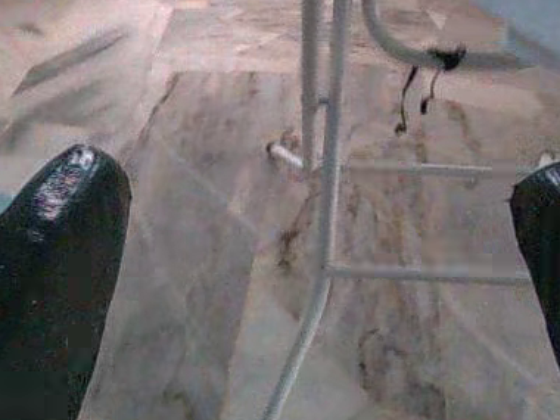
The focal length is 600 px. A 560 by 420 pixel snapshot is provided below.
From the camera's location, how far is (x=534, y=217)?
97 mm

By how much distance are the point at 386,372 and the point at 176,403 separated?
311 mm

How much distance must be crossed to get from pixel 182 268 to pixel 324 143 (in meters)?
0.401

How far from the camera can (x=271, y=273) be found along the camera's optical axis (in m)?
1.038

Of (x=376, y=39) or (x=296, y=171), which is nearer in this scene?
(x=376, y=39)

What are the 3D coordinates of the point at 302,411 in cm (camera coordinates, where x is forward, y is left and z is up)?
(87.6, -3.2, -28.3)

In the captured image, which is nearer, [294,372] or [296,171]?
[294,372]

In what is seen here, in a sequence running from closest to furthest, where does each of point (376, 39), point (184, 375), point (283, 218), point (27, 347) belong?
point (27, 347)
point (376, 39)
point (184, 375)
point (283, 218)

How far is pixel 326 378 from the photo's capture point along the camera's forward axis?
0.907 m

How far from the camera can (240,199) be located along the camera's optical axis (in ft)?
3.816

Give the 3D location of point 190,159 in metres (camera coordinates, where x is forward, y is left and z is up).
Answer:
(1.245, 0.186, 0.105)

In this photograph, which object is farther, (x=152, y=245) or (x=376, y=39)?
(x=152, y=245)

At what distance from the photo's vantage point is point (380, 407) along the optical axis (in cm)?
87.7

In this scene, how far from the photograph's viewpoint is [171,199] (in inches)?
46.02

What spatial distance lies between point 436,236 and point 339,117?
1.327 feet

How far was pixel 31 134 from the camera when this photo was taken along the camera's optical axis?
4.318 feet

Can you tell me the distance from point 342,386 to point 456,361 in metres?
0.176

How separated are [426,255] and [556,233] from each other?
0.990 metres

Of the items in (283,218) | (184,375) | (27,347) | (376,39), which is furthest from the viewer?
(283,218)

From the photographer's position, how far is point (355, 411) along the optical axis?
0.874 meters

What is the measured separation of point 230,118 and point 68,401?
4.214 ft

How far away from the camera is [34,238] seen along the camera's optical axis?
7.1 cm

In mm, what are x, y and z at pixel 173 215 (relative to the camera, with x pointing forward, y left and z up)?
(1138, 202, -10)
